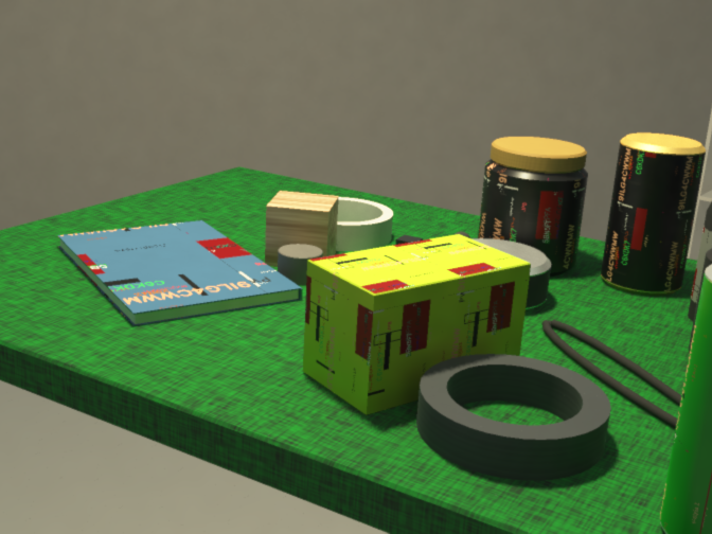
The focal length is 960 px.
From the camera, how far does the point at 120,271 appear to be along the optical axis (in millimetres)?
733

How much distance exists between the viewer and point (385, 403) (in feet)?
1.842

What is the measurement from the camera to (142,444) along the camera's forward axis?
230.1 centimetres

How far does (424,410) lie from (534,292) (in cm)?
22.6

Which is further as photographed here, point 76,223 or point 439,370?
point 76,223

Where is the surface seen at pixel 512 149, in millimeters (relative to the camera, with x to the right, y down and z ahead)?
(128, -96, 785)

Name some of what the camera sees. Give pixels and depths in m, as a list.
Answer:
- book [175, 272]: 0.738 m

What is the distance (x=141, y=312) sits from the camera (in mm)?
659

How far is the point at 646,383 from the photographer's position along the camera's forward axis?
621 millimetres

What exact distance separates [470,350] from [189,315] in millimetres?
210

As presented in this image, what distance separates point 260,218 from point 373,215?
0.363 feet

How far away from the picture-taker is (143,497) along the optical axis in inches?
82.21

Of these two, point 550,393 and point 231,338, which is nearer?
point 550,393

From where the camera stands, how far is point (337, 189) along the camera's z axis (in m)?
1.054

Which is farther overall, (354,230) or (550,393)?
(354,230)

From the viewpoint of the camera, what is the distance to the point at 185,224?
0.862 meters

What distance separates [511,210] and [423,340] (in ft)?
0.849

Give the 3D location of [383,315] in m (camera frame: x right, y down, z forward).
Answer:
(0.015, 0.027, 0.540)
